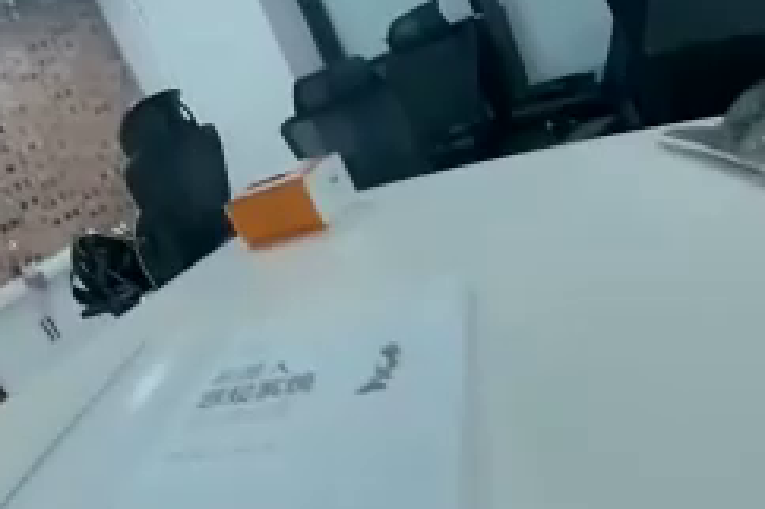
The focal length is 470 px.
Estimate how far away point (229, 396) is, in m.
0.288
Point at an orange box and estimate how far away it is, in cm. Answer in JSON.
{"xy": [289, 203], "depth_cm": 57.3}
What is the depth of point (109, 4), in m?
2.673
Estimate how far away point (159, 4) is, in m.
2.450
